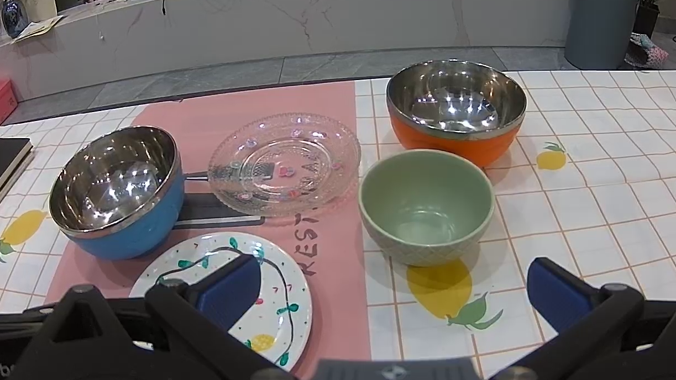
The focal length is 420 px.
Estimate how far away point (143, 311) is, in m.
0.08
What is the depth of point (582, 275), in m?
0.30
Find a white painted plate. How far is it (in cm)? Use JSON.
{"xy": [274, 326], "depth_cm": 26.2}
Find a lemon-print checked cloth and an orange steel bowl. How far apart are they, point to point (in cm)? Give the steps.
Lemon-print checked cloth: at (621, 179), depth ≈ 38.8 cm
Orange steel bowl: at (464, 109), depth ≈ 40.0 cm
Gap in the image plane ≈ 18.3 cm
Depth gap = 40.0 − 38.8 = 1.2 cm
Distance = √(gap in the image plane² + depth gap²) = √(18.3² + 1.2²) = 18.3 cm
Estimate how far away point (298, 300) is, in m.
0.28
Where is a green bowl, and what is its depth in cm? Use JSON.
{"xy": [424, 204], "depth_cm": 34.0}
